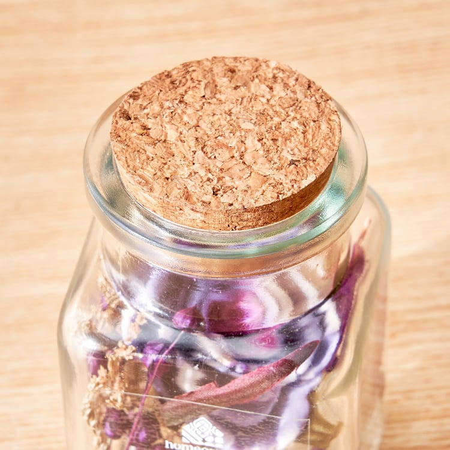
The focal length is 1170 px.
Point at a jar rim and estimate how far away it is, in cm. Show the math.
Location: (227, 242)
Endpoints: (93, 206), (359, 206)
Size in the image = 359 - 93 = 266 px
True size ≈ 5.8 cm
Distance from the camera = focal length · true size / size in the image = 1170 · 5.8 / 266 = 25.5 cm
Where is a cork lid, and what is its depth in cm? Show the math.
Location: (225, 143)
Endpoints: (112, 149), (339, 138)
Size in the image = √((339 - 112)² + (149 - 138)²) = 227 px
True size ≈ 5.0 cm
Distance from the camera = focal length · true size / size in the image = 1170 · 5.0 / 227 = 25.8 cm
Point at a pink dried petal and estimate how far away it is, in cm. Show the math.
Location: (235, 387)
Endpoints: (165, 417), (318, 343)
Size in the image = √((318 - 165)² + (417 - 343)²) = 170 px
True size ≈ 3.9 cm
Distance from the camera = focal length · true size / size in the image = 1170 · 3.9 / 170 = 26.8 cm
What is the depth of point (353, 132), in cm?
27.8
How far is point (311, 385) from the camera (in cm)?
26.6
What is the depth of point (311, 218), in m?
0.26
